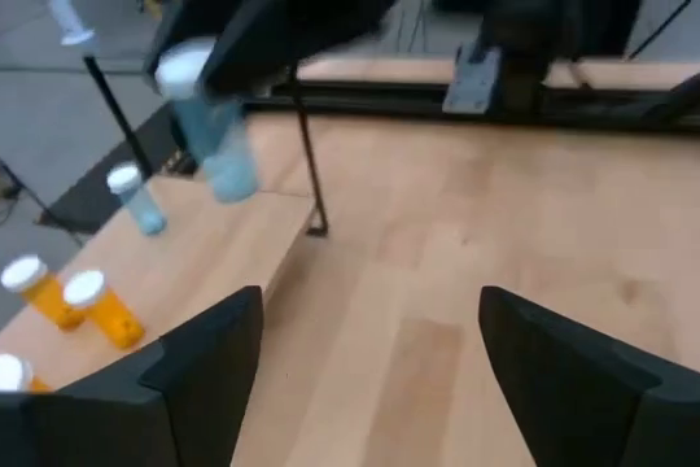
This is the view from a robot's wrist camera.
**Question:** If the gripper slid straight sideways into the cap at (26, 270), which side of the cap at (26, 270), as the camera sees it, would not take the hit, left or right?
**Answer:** left

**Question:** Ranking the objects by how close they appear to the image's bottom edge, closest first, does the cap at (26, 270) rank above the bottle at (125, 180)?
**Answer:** yes

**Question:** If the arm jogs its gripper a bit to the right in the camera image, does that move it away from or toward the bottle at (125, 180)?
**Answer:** away from

